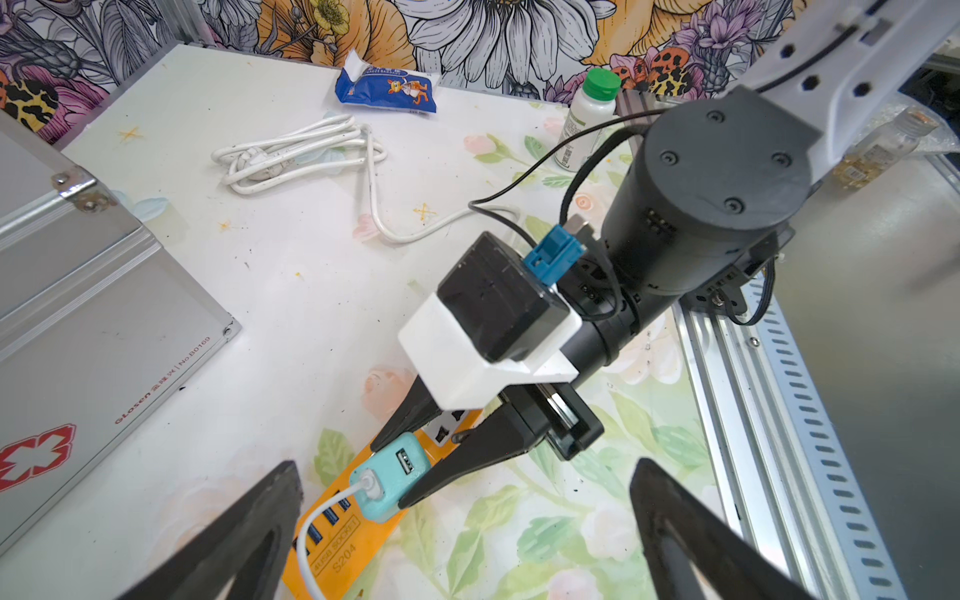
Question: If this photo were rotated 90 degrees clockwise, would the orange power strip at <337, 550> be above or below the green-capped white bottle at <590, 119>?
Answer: Above.

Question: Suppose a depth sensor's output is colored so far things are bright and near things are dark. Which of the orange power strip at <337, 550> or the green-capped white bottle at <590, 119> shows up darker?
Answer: The orange power strip.

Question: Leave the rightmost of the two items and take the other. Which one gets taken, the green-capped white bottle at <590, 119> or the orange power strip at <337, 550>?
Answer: The orange power strip.

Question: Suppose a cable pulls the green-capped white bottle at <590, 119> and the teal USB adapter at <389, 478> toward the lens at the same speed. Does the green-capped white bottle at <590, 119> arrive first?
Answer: No.

